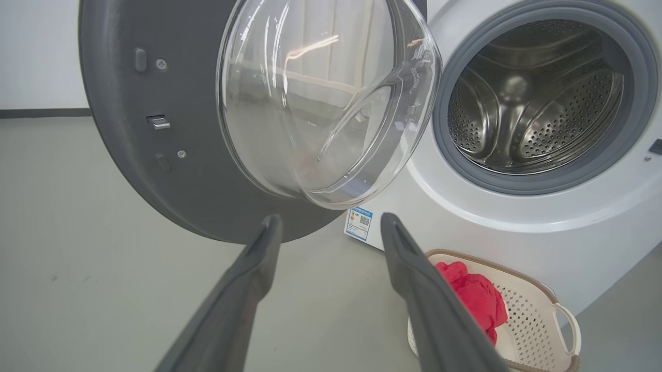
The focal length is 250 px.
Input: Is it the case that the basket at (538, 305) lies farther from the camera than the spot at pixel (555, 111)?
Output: no
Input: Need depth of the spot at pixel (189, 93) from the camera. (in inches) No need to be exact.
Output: 8in
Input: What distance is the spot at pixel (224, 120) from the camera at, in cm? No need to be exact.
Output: 25cm
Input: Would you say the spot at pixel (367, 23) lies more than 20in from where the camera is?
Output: no
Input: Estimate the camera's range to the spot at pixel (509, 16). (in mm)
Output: 412mm
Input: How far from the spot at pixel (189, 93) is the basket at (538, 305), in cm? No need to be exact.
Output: 76cm
